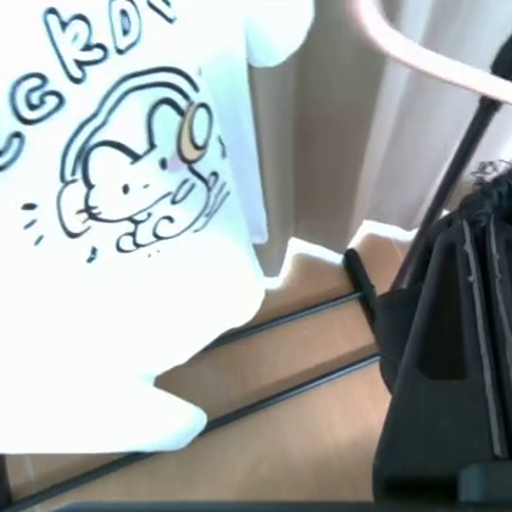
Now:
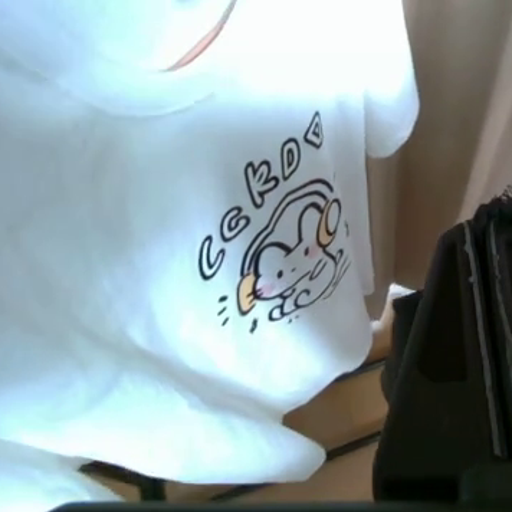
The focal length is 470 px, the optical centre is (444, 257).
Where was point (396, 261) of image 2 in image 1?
[296, 209]
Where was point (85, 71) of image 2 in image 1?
out of view
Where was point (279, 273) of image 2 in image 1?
[125, 188]
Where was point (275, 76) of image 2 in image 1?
out of view
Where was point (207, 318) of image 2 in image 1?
[6, 230]
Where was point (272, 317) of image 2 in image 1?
[121, 247]
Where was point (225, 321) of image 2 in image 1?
[38, 240]
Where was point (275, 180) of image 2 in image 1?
[102, 50]
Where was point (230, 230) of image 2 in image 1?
[32, 109]
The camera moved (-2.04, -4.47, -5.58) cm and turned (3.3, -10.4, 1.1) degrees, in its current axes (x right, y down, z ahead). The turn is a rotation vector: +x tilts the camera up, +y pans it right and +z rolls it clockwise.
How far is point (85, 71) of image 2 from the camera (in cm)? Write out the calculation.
Same point in image 1: out of view, so can't triangulate
Depth ≈ 20.5 cm
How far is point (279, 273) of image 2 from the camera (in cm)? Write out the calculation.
Same point in image 1: (125, 188)
Lens distortion: small
Without the rotation = (125, 188) rotated by (-3.3, 10.4, -1.1) degrees = (238, 226)
Shift in y = 226 − 273 = -47 px
Pixels from centre = 226 − 257 = -31 px
Depth = (focal length × move down − pixels from centre × move ahead) ÷ shift = (470 × (-4.47) − (-31) × (-5.58)) ÷ (-47) = (-2100.9 − 172.98) ÷ (-47) = -2273.88 ÷ (-47) = 48.4 cm
